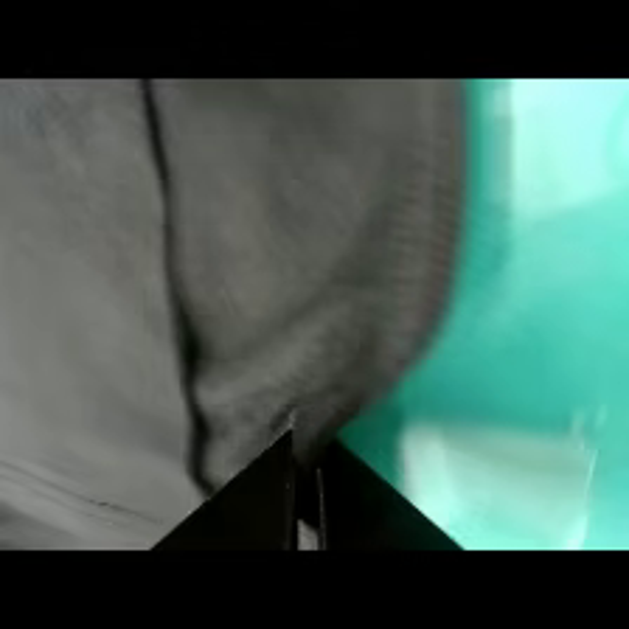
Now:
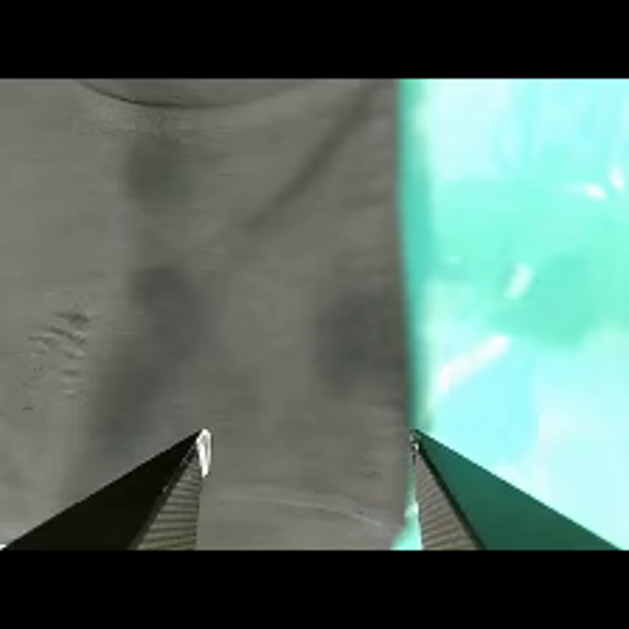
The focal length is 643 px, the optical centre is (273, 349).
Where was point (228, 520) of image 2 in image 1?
out of view
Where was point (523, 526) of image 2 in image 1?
on the gripper
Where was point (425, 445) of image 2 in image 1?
on the gripper
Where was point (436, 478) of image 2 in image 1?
on the gripper
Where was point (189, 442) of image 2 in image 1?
on the gripper
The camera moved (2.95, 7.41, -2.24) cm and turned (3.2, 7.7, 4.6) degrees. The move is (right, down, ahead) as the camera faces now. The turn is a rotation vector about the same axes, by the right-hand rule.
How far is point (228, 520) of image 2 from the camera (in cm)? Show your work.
In image 1: out of view, so can't triangulate
Depth by eye: about 23.5 cm
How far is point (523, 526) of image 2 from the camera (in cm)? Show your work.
In image 1: it moves with the camera, so can't triangulate
Depth by eye: about 11.0 cm
